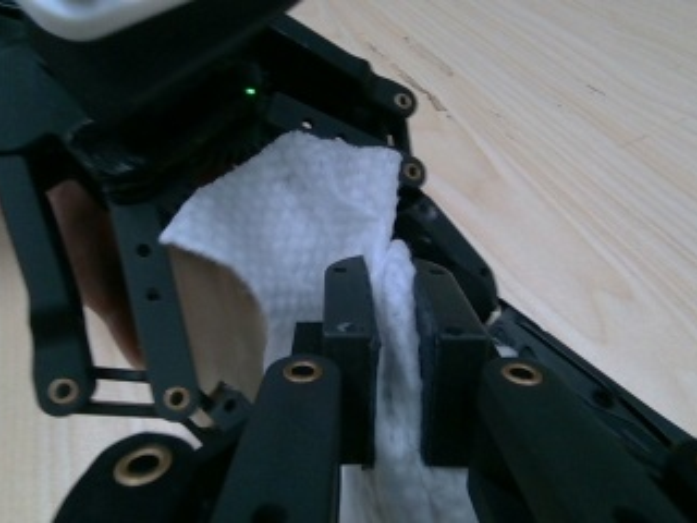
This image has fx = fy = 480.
<question>At what distance from the camera does the white wipe near (x=312, y=219) appear (mm)?</question>
<answer>91 millimeters</answer>
<question>How far is the point at (x=329, y=181) away from the white wipe near (x=312, y=219) (mm)?</question>
<answer>8 millimeters</answer>
<question>Distance between the point at (x=462, y=29) and the point at (x=179, y=177) please
Report lengths in mm.</question>
<answer>271 millimeters</answer>
<question>Which of the two, the point at (x=179, y=177) or the point at (x=329, y=181), is further from the camera?</question>
<answer>the point at (x=179, y=177)</answer>
<question>For this image, is the point at (x=369, y=35) less than 100 millimeters away from the camera? Yes or no?</question>
<answer>no</answer>
